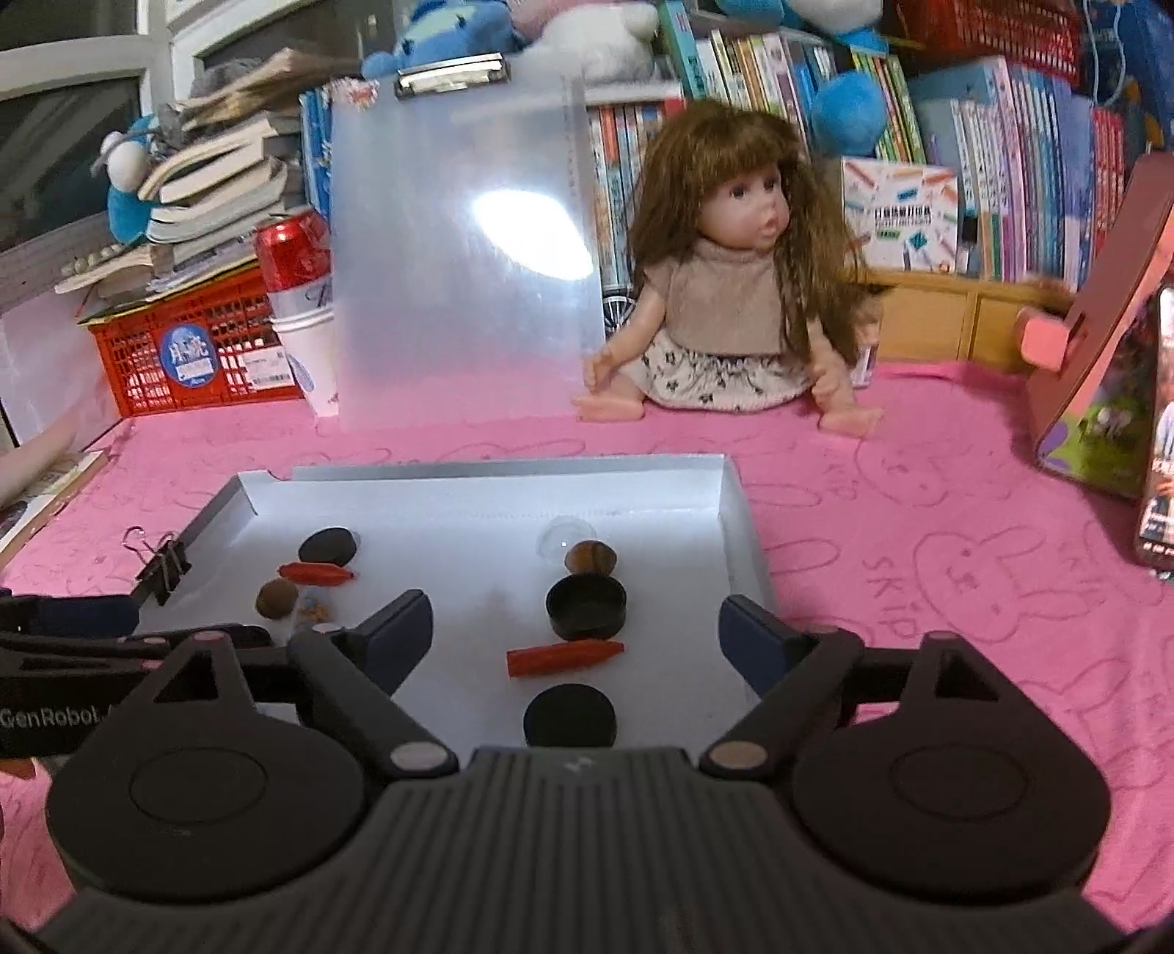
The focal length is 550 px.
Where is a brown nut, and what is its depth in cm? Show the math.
Position in the image: (585, 558)
Edges: (566, 556), (616, 558)
Apparent size = sqrt((616 - 566)^2 + (558 - 556)^2) = 50 px
Physical size ≈ 2.3 cm
Depth = focal length * physical size / apparent size = 550 * 2.3 / 50 = 25.3 cm
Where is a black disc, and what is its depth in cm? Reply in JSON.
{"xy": [572, 713], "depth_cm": 18.6}
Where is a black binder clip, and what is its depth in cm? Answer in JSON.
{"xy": [165, 561], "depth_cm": 23.3}
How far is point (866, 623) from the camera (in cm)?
21.5
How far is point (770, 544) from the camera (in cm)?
26.7
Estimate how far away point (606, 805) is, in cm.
4.9
